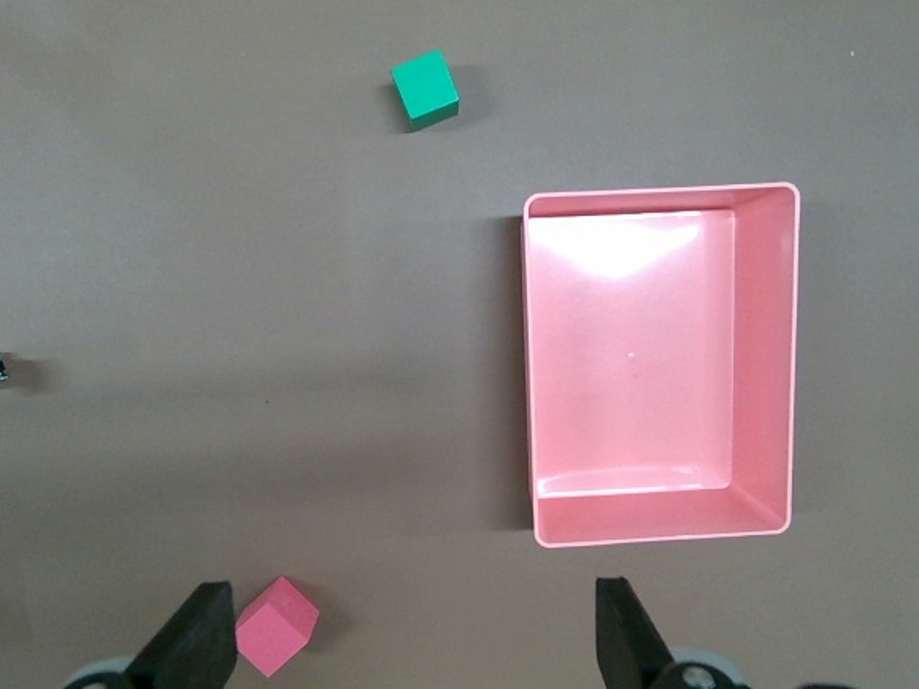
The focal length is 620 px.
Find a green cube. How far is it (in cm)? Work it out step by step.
Position in the image: (422, 80)
Opposite edges: (415, 59), (438, 121)
Span in pixels = sqrt((438 - 415)^2 + (121 - 59)^2) = 66 px
Physical span: about 5.8 cm
Depth = focal length * physical span / span in pixels = 620 * 5.8 / 66 = 54.5 cm
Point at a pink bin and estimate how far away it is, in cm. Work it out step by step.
Position in the image: (662, 291)
Opposite edges: (528, 369), (794, 360)
Span in pixels = sqrt((794 - 528)^2 + (369 - 360)^2) = 266 px
Physical span: about 25.1 cm
Depth = focal length * physical span / span in pixels = 620 * 25.1 / 266 = 58.5 cm
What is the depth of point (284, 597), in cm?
64.7
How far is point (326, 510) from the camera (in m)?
0.671
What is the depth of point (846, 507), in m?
0.674
